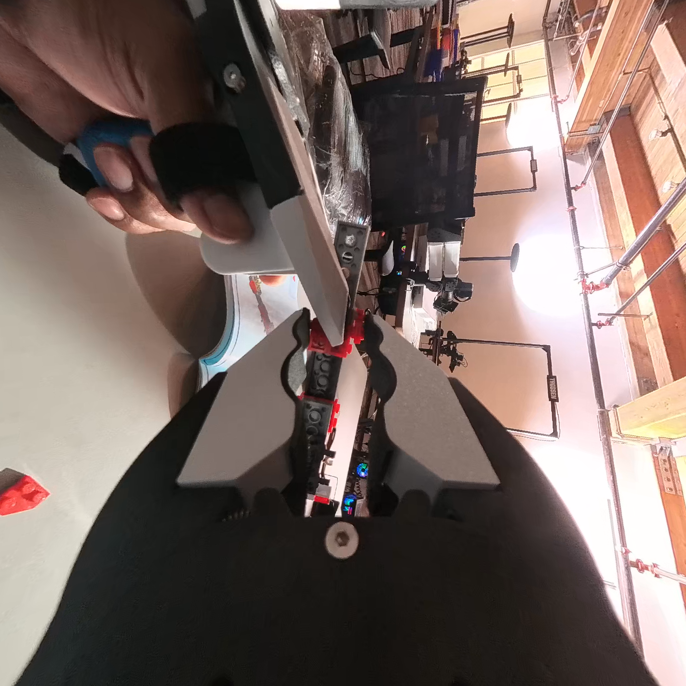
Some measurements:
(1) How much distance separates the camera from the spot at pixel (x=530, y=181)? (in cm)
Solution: approximately 414.0 cm
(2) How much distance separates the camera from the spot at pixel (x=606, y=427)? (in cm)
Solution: approximately 316.3 cm
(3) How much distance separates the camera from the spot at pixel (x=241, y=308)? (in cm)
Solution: approximately 25.5 cm
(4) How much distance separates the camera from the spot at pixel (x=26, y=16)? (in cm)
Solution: approximately 9.6 cm
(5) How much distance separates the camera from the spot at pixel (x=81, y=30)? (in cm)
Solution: approximately 9.4 cm
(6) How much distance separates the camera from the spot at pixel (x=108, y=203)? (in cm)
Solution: approximately 14.0 cm
